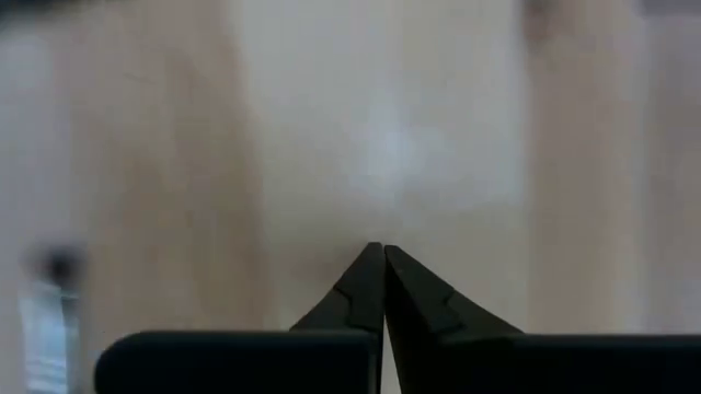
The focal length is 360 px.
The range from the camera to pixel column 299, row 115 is 4 inches.
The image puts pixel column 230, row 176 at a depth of 4 inches.
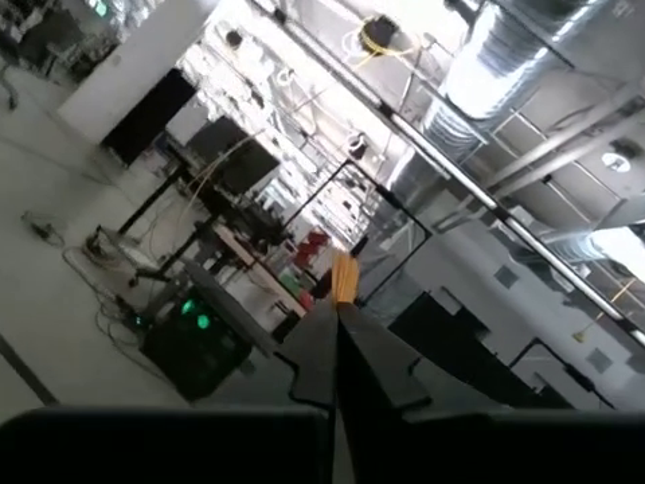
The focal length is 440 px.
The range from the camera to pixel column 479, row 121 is 135 inches.
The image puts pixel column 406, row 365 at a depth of 3 inches.
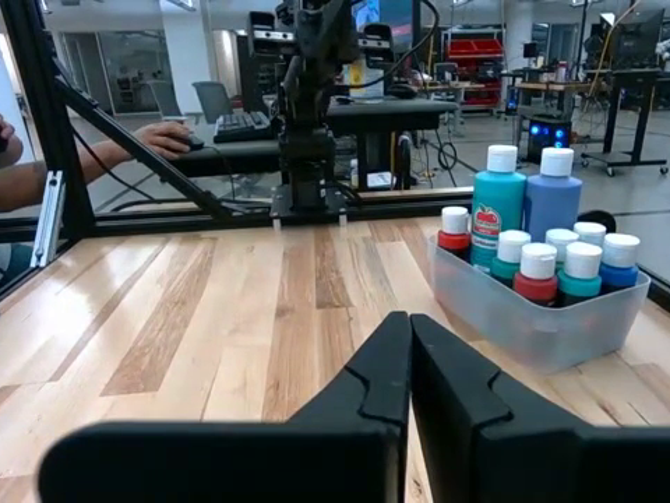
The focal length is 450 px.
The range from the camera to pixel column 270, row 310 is 19 inches.
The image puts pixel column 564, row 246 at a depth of 15 inches.
